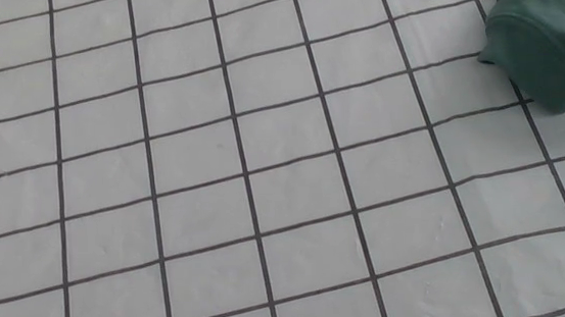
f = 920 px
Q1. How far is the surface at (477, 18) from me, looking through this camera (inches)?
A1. 19.5

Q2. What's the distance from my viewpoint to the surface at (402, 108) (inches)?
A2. 18.4

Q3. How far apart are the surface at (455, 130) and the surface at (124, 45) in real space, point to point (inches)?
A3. 7.8

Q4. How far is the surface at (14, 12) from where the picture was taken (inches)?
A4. 22.4

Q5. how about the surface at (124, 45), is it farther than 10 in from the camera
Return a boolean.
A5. True

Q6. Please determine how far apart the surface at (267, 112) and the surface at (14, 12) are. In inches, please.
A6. 7.3

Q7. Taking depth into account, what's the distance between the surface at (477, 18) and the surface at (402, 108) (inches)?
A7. 2.8

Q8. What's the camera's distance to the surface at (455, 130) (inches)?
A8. 17.8

